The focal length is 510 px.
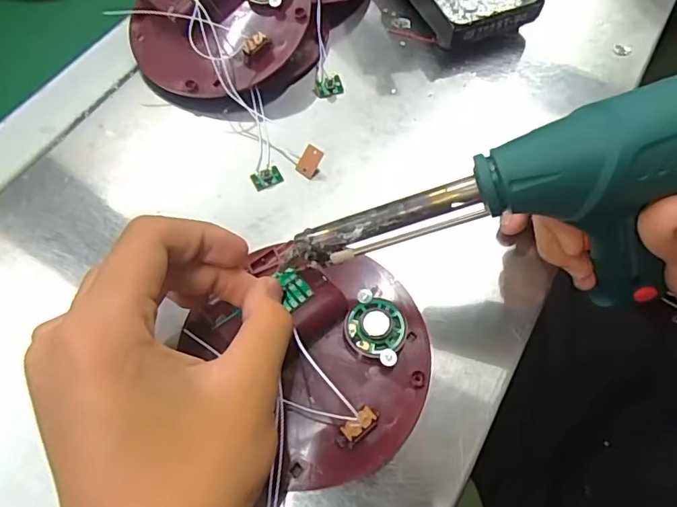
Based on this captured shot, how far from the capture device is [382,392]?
0.24m

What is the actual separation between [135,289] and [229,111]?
0.646 ft

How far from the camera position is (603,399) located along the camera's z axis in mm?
350

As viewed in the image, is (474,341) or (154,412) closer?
(154,412)

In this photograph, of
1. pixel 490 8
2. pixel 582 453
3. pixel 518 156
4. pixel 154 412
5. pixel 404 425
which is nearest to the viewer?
pixel 154 412

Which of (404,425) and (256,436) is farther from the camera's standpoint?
(404,425)

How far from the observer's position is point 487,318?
37.5cm

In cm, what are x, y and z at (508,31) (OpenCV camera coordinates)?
(12.0, -15.7, 36.2)

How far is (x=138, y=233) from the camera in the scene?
0.19 m

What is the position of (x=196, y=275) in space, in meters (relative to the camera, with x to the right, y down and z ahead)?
(-0.061, 0.009, 0.220)

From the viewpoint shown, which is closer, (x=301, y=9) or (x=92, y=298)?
(x=92, y=298)

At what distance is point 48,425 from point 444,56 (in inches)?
12.84

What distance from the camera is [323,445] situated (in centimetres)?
23.3

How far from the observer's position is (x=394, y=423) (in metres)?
0.24

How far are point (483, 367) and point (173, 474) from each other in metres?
0.26

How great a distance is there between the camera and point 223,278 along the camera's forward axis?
228 millimetres

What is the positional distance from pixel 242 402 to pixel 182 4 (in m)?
0.26

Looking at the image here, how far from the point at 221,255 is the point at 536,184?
0.429 ft

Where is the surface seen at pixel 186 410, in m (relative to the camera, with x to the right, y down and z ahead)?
(-0.051, 0.053, 0.171)

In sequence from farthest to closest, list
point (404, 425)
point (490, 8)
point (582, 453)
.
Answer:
point (490, 8)
point (582, 453)
point (404, 425)

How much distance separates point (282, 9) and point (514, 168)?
0.21 meters

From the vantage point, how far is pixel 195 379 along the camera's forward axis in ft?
0.59

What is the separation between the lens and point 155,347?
0.572 ft
